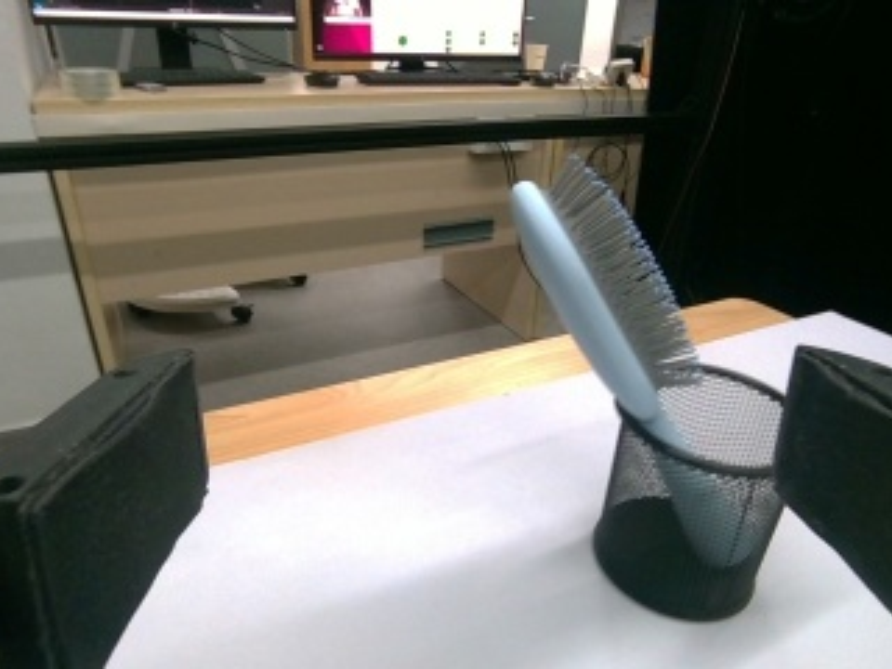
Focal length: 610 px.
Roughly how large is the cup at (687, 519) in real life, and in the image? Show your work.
True size: about 12.5 cm
Edge pixels: (666, 614), (722, 372)
Size in pixels = sqrt((722 - 666)^2 + (614 - 372)^2) = 248 px
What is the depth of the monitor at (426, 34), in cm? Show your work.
True size: about 60.1 cm
Edge pixels: (313, 34), (522, 34)
Size in pixels = 522 - 313 = 209 px
Distance = focal length * true size / size in pixels = 610 * 60.1 / 209 = 175.4 cm
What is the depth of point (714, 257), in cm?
150.3
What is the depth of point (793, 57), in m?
1.32
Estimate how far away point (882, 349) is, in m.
0.56
